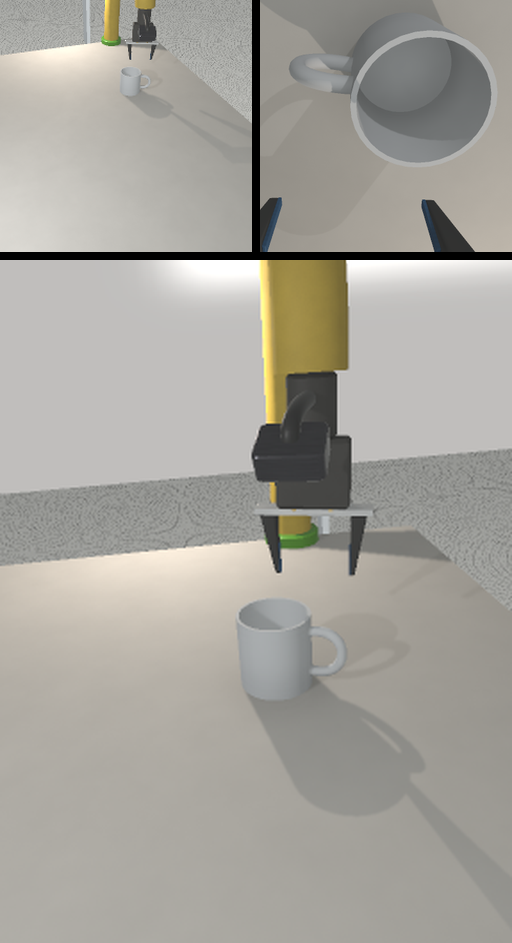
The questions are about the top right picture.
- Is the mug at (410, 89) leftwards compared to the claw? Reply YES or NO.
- NO
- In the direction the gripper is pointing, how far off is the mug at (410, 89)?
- 0.099 metres
